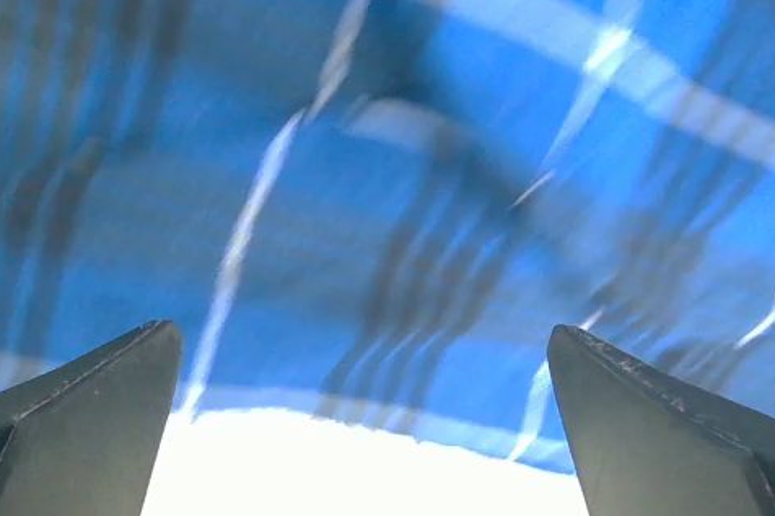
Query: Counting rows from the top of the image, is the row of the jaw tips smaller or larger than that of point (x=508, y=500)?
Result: Smaller
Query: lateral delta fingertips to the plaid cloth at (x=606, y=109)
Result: Right: 6.9 cm
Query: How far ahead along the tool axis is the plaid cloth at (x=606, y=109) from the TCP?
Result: 6.9 cm
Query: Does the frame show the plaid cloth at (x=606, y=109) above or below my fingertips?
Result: Above
